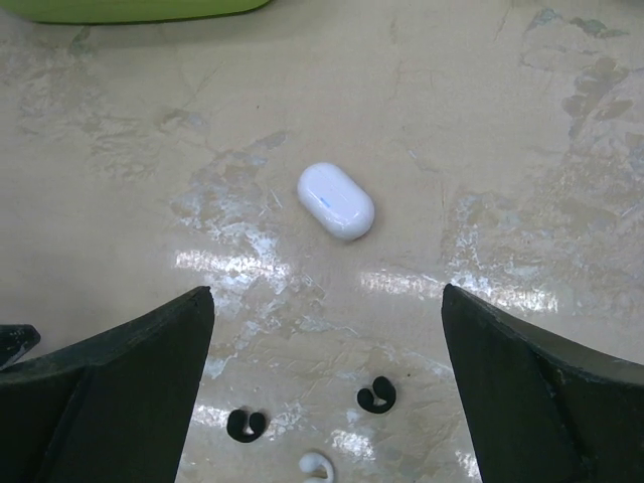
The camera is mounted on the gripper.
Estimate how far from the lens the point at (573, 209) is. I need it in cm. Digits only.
28.6
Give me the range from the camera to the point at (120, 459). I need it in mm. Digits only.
83
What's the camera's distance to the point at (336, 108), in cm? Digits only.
33.2
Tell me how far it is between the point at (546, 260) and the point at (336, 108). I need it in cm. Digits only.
20.2
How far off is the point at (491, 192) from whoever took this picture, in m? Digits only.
0.297
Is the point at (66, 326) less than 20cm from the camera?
No
